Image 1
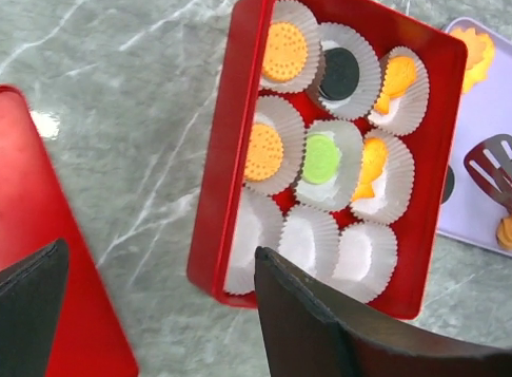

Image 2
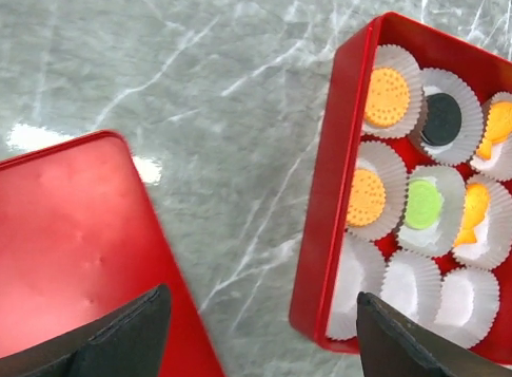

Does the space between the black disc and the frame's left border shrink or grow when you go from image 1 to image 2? Grow
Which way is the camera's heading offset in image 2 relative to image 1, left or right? Left
